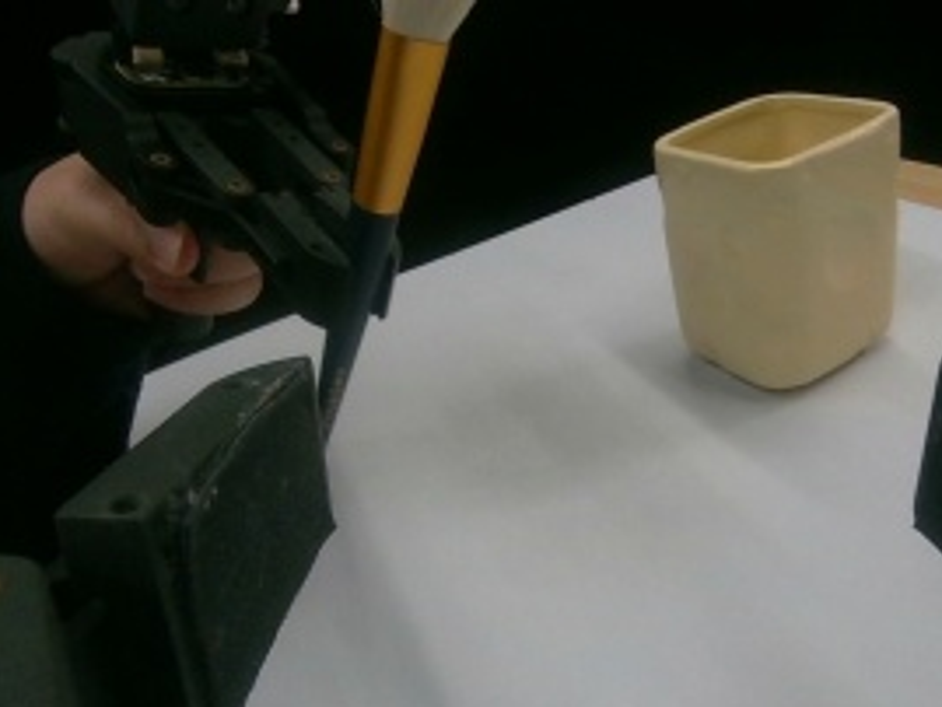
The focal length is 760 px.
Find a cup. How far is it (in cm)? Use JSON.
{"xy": [775, 169], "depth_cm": 28.8}
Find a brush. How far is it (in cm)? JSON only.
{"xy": [397, 113], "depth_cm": 17.7}
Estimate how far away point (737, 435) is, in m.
0.339
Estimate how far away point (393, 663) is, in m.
0.274
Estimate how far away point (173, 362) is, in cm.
53.5
